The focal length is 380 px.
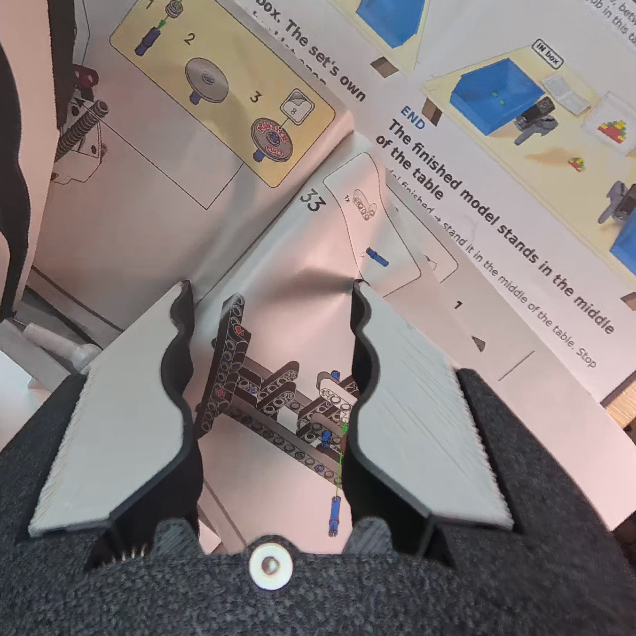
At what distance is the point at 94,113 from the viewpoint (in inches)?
5.05

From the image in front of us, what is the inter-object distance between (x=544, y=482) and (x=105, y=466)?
0.257ft

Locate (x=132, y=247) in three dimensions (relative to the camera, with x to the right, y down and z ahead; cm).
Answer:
(-7.1, -2.6, 13.4)

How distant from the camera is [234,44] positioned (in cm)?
13.4

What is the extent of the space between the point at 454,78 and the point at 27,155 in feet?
0.487

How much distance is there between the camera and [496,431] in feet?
0.266

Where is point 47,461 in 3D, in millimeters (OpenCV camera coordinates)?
(-50, 26, 64)

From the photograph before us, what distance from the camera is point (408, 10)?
14.5 cm

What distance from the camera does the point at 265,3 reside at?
13.8 centimetres

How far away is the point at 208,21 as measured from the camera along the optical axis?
13.2cm

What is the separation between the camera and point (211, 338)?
13.6 cm

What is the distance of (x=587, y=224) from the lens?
0.511 feet

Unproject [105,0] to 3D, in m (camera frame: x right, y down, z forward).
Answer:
(-0.077, -0.113, 0.127)

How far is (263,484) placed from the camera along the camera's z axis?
143 mm

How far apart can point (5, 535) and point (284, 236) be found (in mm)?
112

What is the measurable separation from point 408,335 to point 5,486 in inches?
3.74
